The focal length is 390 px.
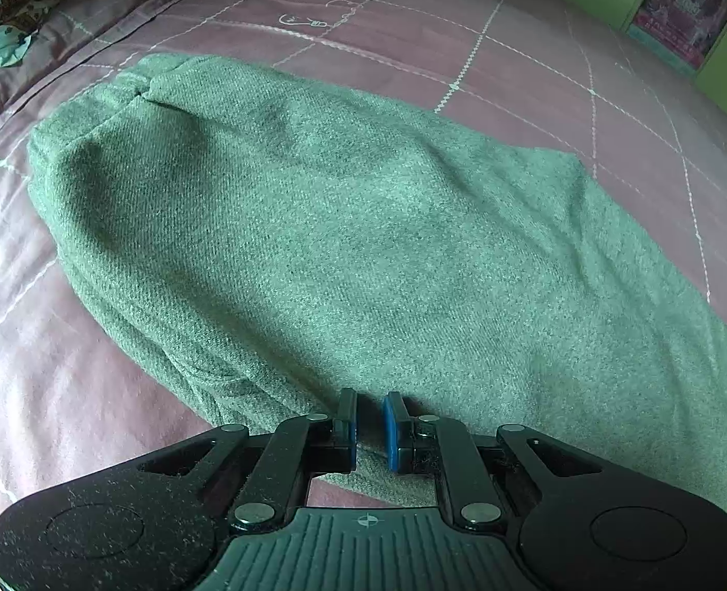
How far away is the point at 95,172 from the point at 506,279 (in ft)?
0.735

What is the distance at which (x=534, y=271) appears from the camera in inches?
8.14

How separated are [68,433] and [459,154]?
278 mm

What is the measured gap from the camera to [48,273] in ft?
0.536

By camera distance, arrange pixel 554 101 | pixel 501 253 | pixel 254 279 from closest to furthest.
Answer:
pixel 254 279, pixel 501 253, pixel 554 101

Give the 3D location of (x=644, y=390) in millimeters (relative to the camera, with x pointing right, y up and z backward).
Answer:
(173, -57, -185)

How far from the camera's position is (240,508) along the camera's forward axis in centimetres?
6.0

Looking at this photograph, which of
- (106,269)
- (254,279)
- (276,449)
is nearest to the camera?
(276,449)

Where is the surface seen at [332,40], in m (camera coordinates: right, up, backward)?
(-0.033, 0.269, -0.341)

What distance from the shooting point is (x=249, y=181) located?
0.199 meters

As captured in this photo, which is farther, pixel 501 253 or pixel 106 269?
pixel 501 253

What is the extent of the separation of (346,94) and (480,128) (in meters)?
0.119

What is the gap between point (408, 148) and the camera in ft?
0.669

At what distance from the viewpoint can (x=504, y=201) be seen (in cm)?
22.5

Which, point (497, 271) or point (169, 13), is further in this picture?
point (169, 13)

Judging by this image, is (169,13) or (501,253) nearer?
(501,253)

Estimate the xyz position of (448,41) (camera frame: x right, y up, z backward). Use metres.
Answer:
(0.097, 0.296, -0.368)

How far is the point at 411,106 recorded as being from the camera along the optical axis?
10.20 inches

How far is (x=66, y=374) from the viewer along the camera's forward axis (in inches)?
5.48

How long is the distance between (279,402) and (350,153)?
13.6 cm

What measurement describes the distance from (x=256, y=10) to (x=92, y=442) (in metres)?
0.482

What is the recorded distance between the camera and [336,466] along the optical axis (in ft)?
0.316

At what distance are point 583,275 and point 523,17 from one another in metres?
0.564
